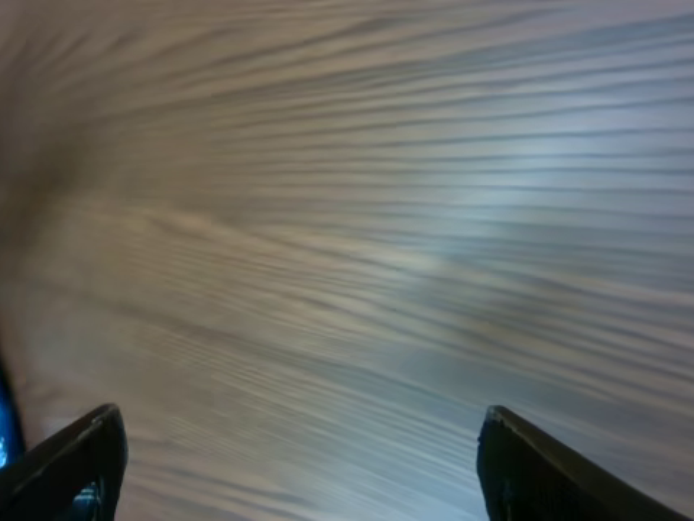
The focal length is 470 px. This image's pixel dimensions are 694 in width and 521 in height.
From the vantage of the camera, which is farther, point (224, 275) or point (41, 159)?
point (41, 159)

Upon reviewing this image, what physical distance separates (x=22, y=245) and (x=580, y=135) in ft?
1.351

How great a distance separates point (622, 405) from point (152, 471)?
30.3 cm

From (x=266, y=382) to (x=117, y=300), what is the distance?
0.446 feet

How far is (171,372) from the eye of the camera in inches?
12.63

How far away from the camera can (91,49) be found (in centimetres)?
32.8

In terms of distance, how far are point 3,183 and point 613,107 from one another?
1.452ft

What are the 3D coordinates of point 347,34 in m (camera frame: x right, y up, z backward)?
(0.000, 0.125, -0.260)

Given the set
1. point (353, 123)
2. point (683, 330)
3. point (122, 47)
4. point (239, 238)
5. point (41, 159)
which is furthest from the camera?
point (41, 159)

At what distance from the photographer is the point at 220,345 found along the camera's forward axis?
30.3 centimetres

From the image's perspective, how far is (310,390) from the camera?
0.926ft

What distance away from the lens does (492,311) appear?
24.3 cm

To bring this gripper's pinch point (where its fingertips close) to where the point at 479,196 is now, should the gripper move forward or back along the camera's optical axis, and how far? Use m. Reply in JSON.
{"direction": "forward", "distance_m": 0.147}

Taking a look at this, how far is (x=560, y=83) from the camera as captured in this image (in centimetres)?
22.6

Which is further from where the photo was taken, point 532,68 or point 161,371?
point 161,371

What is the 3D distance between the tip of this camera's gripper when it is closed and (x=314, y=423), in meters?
0.199

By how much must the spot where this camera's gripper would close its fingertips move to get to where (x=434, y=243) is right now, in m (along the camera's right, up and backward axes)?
(0.055, 0.043, -0.157)

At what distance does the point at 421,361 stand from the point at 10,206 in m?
0.362

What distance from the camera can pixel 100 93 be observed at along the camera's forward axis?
32.8 centimetres

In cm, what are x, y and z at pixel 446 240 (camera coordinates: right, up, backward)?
(5.0, 1.0, -24.9)

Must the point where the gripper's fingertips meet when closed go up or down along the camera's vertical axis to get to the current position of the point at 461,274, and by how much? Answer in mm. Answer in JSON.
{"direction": "up", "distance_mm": 27}

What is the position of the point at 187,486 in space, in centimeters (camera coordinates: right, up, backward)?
(-11.4, -16.1, -32.3)

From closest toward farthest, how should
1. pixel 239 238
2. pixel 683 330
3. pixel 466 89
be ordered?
pixel 683 330 → pixel 466 89 → pixel 239 238

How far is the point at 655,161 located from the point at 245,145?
0.211 meters

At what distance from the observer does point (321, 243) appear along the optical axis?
0.273 metres

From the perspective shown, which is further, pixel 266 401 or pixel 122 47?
pixel 122 47

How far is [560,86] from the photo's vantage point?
0.226 metres
